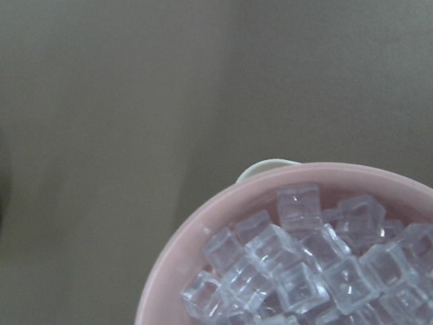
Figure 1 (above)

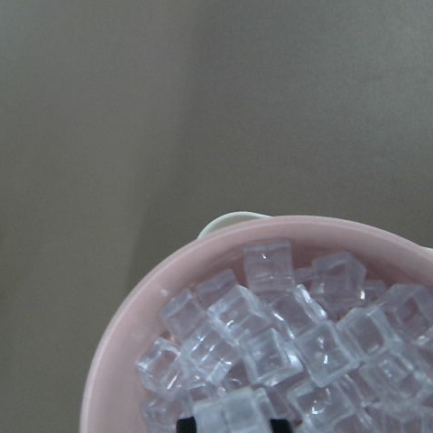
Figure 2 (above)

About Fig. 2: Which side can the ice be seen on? right
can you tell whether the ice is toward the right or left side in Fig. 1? right
